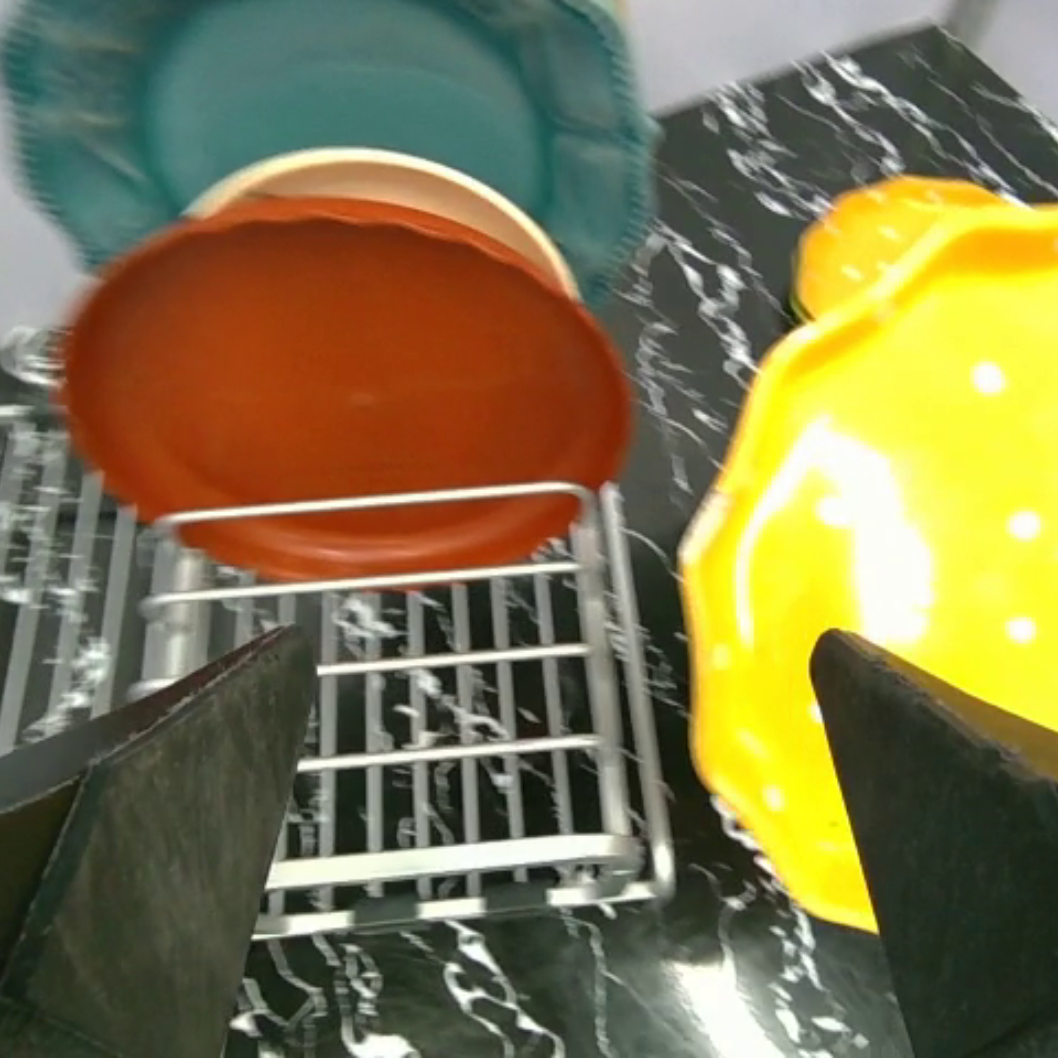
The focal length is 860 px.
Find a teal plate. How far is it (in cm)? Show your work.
Location: (144, 100)
Edges: (16, 149), (651, 149)
Span in the image = 651 − 16 = 635 px
True span ≈ 20.2 cm
Depth = focal length × true span / span in the image = 860 × 20.2 / 635 = 27.4 cm
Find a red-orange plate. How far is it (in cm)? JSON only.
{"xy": [285, 351], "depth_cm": 26.6}
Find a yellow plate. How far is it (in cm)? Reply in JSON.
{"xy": [966, 472], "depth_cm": 22.2}
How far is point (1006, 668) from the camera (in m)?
0.229
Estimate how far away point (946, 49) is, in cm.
78.2
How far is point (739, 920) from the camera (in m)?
0.451
